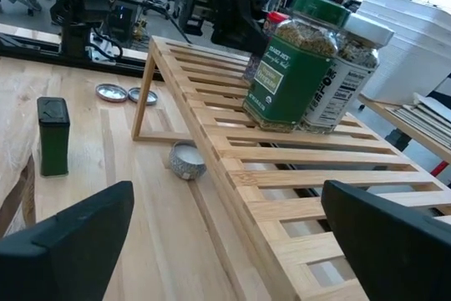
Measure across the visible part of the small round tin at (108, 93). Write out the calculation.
Actual span ≈ 6.1 cm
Endpoints: (96, 93), (127, 93)
Span in the image = 127 − 96 = 31 px
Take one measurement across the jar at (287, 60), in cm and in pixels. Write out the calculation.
Actual span ≈ 5.1 cm
Endpoints: (266, 50), (321, 77)
Span in the image = √((321 − 266)² + (77 − 50)²) = 61 px
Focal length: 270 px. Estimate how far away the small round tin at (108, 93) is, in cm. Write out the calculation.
Distance = focal length × actual span / span in the image = 270 × 6.1 / 31 = 53.1 cm
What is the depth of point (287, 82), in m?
0.217
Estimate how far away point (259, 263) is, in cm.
14.7
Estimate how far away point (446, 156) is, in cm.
82.3
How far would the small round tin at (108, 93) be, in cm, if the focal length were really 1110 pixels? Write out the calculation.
Distance = focal length × actual span / span in the image = 1110 × 6.1 / 31 = 218.4 cm
